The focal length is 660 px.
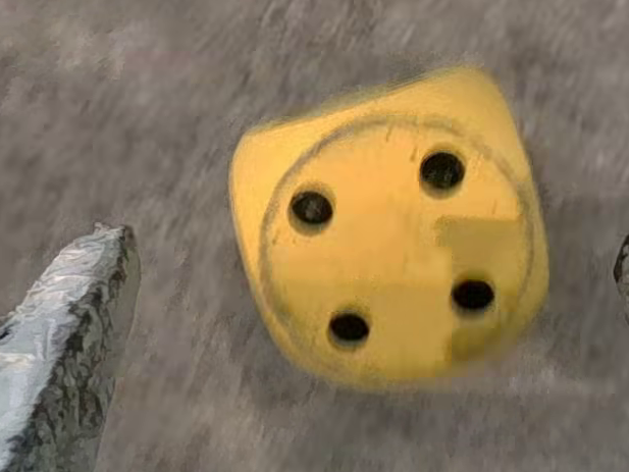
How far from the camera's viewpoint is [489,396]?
0.172 m

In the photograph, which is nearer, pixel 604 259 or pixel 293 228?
pixel 293 228

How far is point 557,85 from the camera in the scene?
15.4 centimetres

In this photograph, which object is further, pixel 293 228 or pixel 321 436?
pixel 321 436

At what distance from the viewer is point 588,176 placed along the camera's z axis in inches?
6.23

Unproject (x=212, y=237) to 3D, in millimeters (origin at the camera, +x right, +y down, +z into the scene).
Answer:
(-26, 1, 169)

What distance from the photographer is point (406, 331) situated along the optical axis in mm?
111

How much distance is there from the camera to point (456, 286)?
0.365ft

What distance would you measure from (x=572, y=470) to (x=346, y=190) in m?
0.119

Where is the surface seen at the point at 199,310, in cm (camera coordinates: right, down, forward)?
(-3.1, 2.0, 17.3)

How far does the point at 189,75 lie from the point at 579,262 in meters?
0.106

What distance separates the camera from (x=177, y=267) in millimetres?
171

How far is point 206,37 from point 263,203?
65 mm

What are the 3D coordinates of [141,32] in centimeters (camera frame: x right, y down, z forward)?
(-4.1, -4.8, 15.9)

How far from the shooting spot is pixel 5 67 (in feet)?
0.537

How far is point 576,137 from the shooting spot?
15.6 centimetres

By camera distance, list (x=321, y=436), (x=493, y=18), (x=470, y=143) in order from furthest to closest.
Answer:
(x=321, y=436)
(x=493, y=18)
(x=470, y=143)

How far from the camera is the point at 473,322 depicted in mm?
110

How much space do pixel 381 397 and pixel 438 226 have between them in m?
0.081

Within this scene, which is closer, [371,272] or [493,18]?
[371,272]

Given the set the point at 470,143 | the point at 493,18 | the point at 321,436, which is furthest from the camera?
the point at 321,436

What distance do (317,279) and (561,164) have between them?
7.9cm

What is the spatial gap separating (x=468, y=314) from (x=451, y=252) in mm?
12
